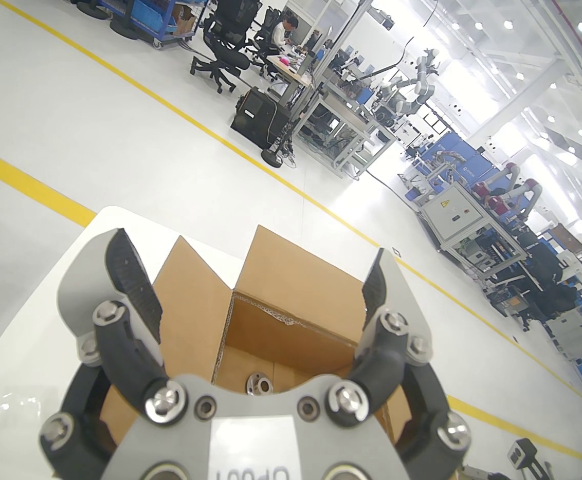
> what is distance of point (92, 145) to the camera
~137.5 cm.
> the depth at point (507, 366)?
~324.7 cm.
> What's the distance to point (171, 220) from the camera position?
~143.9 cm.
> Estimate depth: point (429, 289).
~318.8 cm.
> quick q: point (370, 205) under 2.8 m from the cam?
No.
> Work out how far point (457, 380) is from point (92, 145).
~345.2 cm.
